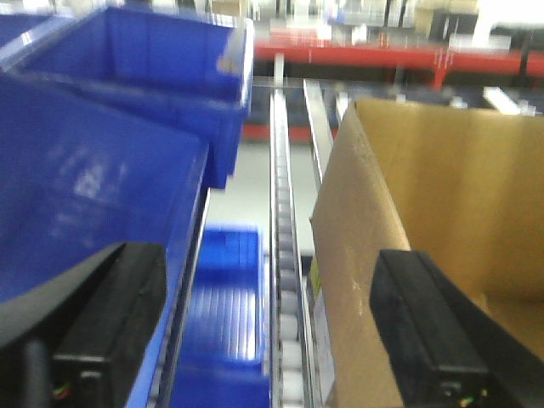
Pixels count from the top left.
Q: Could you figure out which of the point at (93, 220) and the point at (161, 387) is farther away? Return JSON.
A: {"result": "point at (93, 220)"}
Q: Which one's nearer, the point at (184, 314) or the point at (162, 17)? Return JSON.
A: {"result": "point at (184, 314)"}
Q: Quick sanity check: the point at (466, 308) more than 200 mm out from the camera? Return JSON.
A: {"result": false}
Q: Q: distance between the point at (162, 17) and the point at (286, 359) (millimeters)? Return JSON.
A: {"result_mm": 763}
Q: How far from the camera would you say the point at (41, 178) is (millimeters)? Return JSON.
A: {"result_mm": 596}
